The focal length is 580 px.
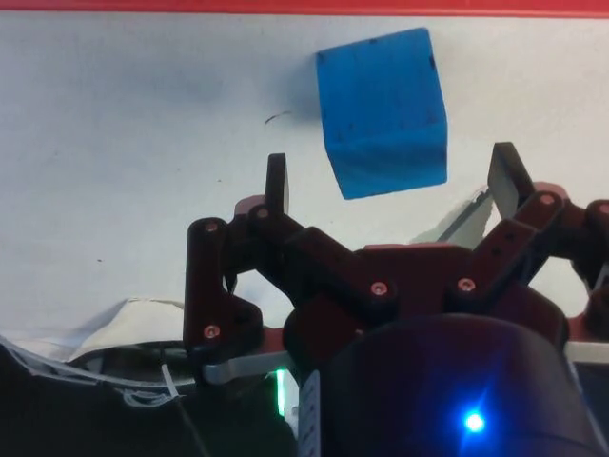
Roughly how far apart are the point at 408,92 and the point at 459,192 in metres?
0.158

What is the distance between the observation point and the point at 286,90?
11.06 inches

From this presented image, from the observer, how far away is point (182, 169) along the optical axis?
1.110ft

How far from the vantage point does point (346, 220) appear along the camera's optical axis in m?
0.406

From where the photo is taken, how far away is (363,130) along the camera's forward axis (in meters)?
0.235

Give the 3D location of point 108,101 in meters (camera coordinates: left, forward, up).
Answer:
(0.096, 0.281, 0.066)

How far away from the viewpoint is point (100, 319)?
1.837 feet

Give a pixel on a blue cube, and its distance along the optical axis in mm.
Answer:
(383, 111), 236 mm

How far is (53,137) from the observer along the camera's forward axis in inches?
11.97

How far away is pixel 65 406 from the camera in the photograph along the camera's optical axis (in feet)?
2.510

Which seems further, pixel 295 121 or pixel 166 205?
pixel 166 205

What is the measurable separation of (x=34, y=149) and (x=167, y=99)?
0.280ft

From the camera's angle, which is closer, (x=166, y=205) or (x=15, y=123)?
(x=15, y=123)

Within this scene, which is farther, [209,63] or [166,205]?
[166,205]

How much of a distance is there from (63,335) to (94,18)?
1.430 ft

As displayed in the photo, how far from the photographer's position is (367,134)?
23.4 cm

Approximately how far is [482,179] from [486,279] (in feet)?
0.796

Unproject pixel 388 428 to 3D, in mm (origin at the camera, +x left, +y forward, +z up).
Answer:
(-15, 105, -34)
